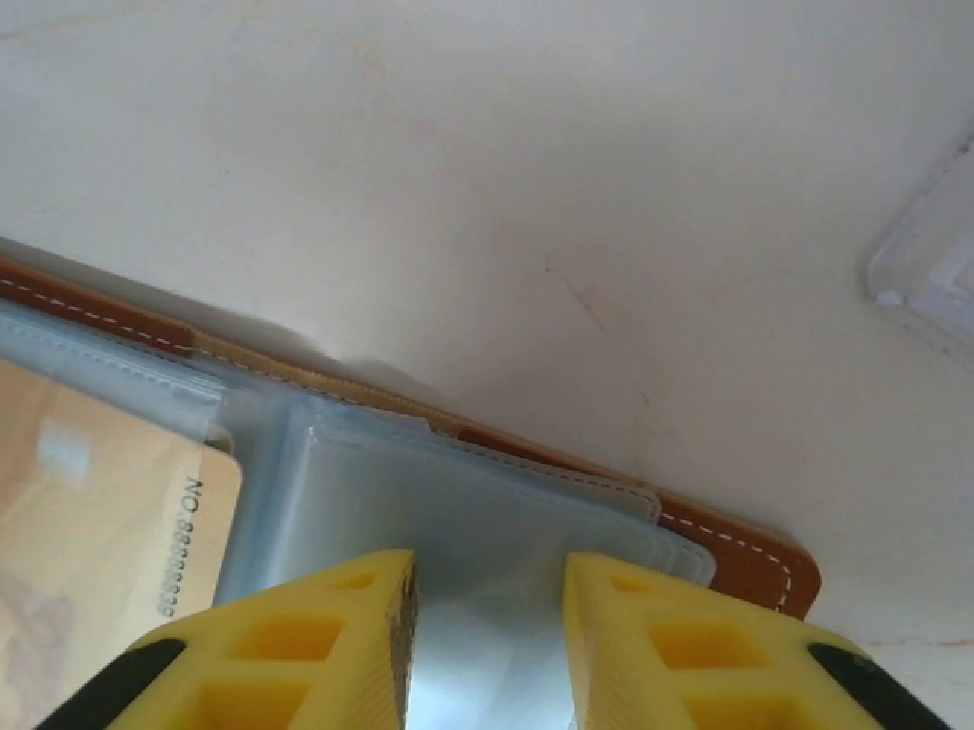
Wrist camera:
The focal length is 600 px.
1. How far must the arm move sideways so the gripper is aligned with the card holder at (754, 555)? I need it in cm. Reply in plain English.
I'd say 3.9 cm to the right.
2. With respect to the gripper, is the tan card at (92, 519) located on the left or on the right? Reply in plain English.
Left, that's it.
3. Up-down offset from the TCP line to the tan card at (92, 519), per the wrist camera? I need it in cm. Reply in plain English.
It's 0.9 cm up.
